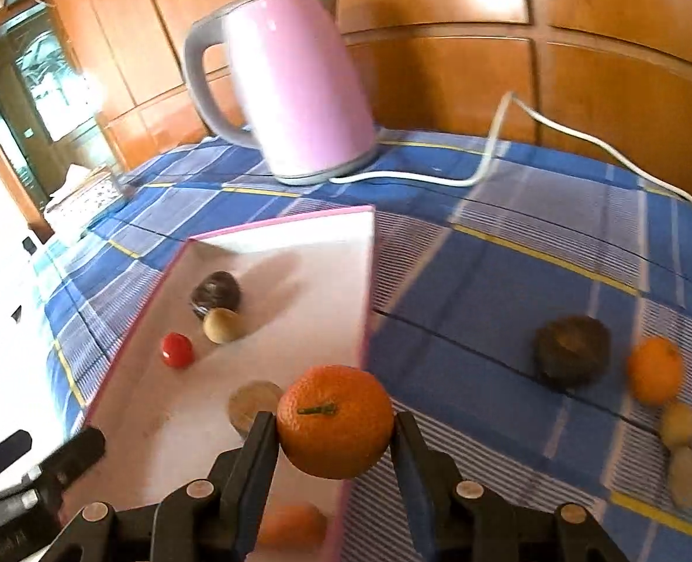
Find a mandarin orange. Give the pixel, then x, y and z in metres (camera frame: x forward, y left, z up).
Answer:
[335, 420], at (0.099, 0.003, -0.040)

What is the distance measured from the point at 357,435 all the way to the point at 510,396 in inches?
4.82

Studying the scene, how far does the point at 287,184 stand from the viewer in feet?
1.436

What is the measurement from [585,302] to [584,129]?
276 mm

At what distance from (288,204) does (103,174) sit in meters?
0.492

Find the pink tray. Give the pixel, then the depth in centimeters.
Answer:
(154,297), 28.0 centimeters

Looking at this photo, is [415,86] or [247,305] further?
[415,86]

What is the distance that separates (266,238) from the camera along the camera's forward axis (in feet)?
1.057

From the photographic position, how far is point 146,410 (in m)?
0.218

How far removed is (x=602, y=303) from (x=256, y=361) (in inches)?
9.74

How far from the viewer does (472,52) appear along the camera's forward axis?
1.230 ft

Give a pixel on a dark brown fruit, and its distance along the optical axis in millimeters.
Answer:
(570, 350), 166 millimeters

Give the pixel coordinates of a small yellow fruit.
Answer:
[678,424]

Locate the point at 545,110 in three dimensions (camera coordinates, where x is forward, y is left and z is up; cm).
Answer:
(36.9, -25.1, 22.3)

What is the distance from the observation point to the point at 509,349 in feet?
0.663

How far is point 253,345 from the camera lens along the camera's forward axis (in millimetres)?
243

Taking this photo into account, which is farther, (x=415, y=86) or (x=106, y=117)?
(x=106, y=117)

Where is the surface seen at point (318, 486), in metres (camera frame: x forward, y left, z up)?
(0.159, 0.013, -0.103)

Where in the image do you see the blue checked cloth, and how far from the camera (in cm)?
(516,280), 24.2 cm

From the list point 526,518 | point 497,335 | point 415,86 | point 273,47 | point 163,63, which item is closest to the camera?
point 526,518

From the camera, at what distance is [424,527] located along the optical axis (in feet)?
0.215

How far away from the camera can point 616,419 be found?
15.1 cm
